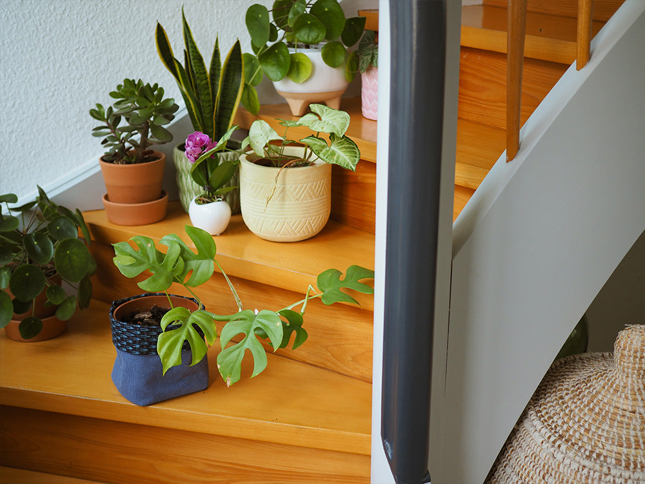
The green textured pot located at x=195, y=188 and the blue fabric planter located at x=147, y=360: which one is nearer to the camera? blue fabric planter
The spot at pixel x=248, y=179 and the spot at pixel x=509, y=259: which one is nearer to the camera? spot at pixel x=509, y=259
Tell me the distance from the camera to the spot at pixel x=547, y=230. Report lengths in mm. 1015
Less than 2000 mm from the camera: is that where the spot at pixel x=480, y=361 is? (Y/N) Y.
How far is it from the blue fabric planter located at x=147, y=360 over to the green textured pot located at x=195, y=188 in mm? 369
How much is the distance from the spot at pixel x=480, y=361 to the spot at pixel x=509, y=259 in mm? 128
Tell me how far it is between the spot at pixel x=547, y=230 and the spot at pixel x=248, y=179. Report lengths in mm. 508
